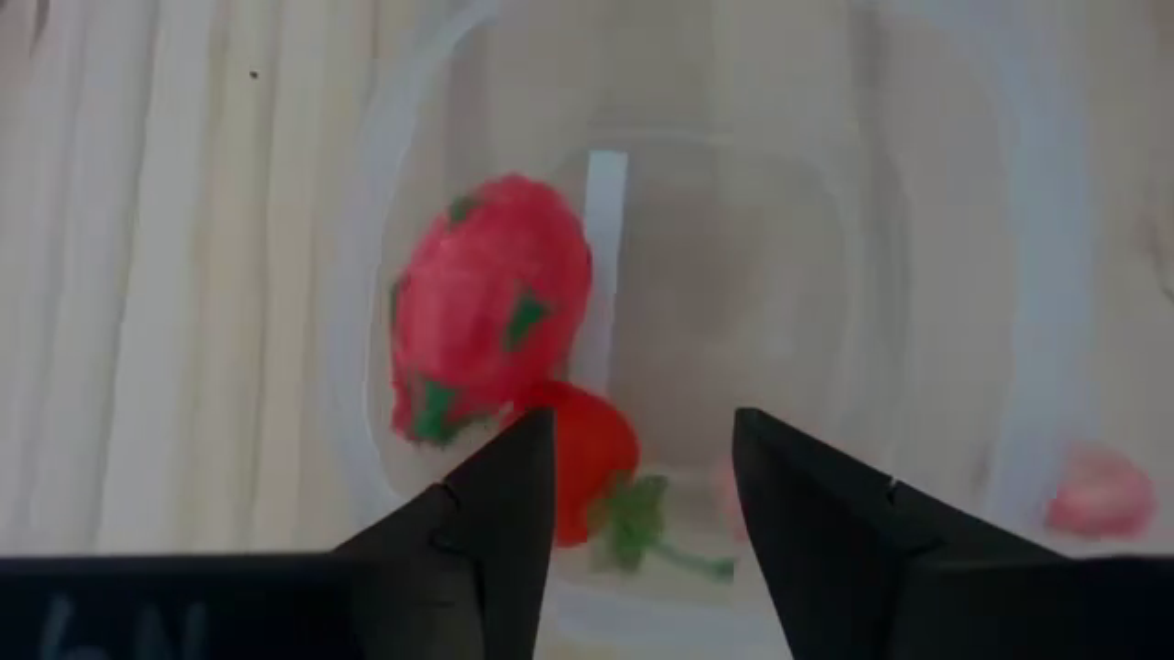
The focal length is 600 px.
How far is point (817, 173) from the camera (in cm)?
18.9
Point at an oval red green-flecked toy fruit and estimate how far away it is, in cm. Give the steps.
Location: (490, 286)
Opposite edges: (405, 433), (560, 195)
Apparent span = √((560 - 405)² + (433 - 195)²) = 284 px
True span ≈ 7.5 cm
Distance from the camera = focal length × true span / apparent span = 600 × 7.5 / 284 = 15.8 cm
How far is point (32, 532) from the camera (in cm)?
20.3
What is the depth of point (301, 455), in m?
0.20
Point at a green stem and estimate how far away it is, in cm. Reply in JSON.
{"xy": [716, 569], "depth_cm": 17.6}
